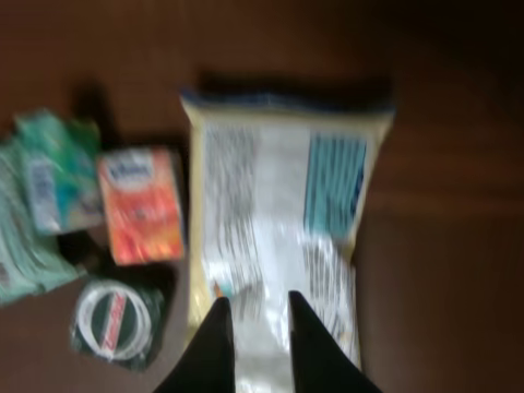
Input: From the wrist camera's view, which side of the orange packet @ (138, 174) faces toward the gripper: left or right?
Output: Right
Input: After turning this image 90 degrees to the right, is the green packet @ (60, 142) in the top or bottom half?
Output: Top
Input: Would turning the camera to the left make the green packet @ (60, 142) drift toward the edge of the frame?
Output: No
